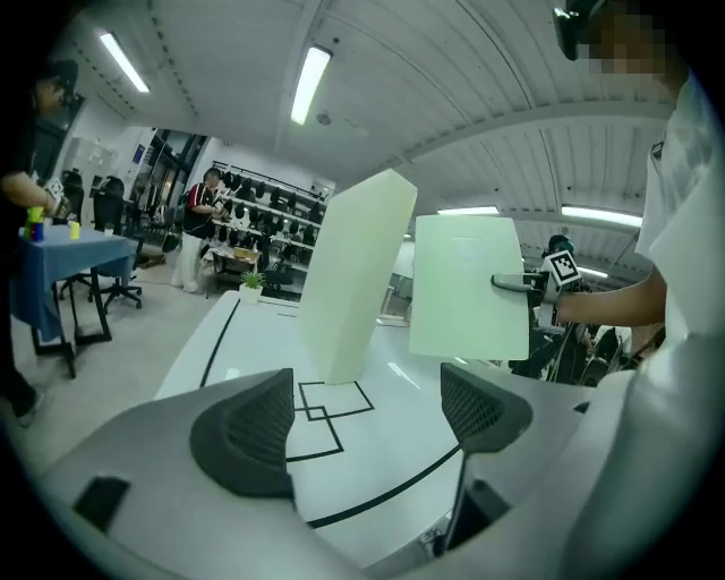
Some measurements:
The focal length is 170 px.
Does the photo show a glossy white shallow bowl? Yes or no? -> No.
Quick one: depth of the spot at pixel (342, 147)? In feet, please. -> Approximately 8 feet.
What is the true 3D distance from the spot at pixel (233, 222) to the spot at pixel (382, 220)? In feet, please. -> Approximately 10 feet.
